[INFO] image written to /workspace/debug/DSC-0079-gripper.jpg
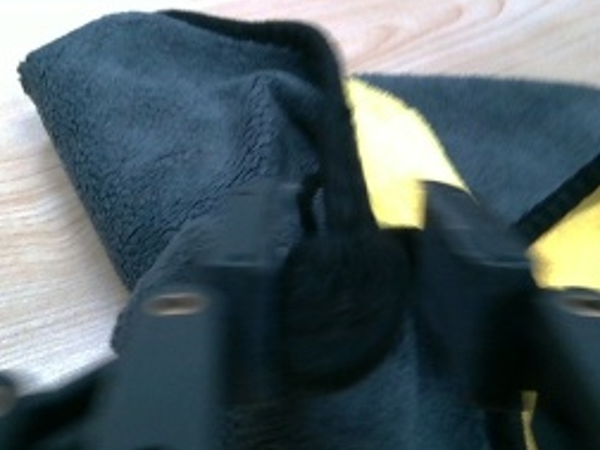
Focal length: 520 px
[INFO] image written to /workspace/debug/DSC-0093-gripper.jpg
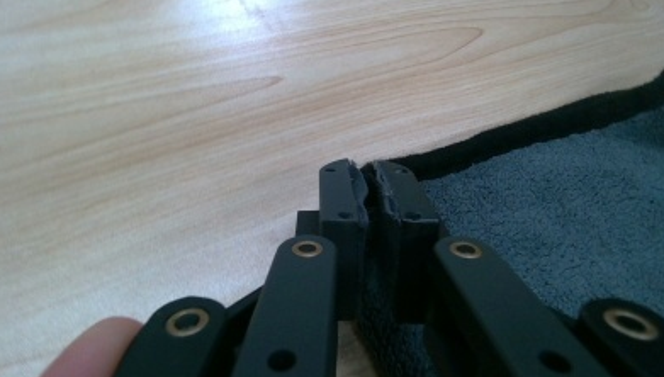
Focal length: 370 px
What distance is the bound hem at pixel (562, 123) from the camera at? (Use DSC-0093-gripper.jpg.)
~14.4 centimetres

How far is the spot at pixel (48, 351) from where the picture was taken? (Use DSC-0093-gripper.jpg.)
~8.9 centimetres

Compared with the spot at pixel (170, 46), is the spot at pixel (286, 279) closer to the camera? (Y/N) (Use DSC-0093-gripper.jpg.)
Y

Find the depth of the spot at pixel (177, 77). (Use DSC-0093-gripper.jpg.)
~13.2 centimetres

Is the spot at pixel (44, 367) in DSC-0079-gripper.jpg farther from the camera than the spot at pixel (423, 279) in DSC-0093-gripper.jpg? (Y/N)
Y

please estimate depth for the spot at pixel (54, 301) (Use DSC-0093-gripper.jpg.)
~9.4 centimetres

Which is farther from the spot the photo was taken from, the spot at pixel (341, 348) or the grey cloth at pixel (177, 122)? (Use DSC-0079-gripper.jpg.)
the grey cloth at pixel (177, 122)

